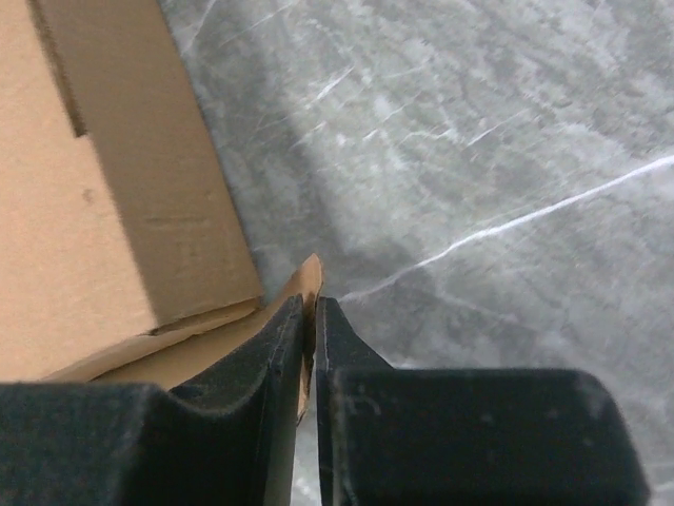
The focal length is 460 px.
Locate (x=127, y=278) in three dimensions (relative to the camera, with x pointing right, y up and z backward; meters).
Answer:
(-0.059, -0.007, -0.126)

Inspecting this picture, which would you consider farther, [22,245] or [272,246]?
[272,246]

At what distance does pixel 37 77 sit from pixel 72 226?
0.045m

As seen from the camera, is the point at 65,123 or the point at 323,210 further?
the point at 323,210

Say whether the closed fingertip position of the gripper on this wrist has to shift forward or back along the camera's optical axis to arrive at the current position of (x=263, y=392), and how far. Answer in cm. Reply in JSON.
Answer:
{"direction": "back", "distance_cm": 7.7}

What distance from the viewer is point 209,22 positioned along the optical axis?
18.7 centimetres

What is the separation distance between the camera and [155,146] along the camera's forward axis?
0.492ft

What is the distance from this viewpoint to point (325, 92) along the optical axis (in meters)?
0.173

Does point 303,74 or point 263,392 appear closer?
point 263,392

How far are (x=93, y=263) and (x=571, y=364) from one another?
0.154 m

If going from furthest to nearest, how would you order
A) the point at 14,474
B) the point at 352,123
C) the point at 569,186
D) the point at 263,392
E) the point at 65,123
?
1. the point at 352,123
2. the point at 569,186
3. the point at 65,123
4. the point at 263,392
5. the point at 14,474

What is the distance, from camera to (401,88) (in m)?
0.164

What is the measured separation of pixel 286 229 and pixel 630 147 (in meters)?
0.121

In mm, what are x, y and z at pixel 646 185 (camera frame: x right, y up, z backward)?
(96, 21, -142)

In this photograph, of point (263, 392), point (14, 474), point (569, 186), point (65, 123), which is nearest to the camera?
point (14, 474)

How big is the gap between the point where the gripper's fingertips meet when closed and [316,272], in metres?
0.027

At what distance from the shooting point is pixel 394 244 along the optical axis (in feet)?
0.556

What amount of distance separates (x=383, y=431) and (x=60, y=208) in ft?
0.439

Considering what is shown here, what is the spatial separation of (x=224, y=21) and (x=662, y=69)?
0.157 m

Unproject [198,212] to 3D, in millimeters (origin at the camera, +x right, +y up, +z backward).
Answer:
(-48, 14, -157)

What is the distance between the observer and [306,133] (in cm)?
17.7

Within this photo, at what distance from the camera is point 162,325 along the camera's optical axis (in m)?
0.127

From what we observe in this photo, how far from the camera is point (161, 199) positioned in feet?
0.469

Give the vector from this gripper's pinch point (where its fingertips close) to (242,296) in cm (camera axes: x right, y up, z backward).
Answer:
(-2.6, 0.2, -1.6)

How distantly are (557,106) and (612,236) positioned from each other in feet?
0.148

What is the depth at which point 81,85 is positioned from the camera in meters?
0.130

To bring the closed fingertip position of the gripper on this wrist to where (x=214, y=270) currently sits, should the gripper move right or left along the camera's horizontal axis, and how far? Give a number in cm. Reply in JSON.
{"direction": "left", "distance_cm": 3.3}
